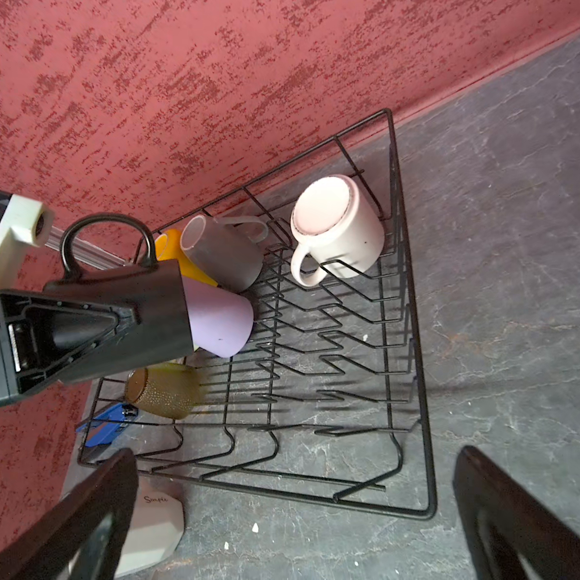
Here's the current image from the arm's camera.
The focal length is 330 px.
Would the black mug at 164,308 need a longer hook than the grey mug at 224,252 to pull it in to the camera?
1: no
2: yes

1: no

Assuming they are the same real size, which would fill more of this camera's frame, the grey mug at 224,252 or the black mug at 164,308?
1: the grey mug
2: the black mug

2: the black mug

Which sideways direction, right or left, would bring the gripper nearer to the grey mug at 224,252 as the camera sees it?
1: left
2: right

1: left

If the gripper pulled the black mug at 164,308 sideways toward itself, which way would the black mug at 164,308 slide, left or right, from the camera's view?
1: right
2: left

1: right

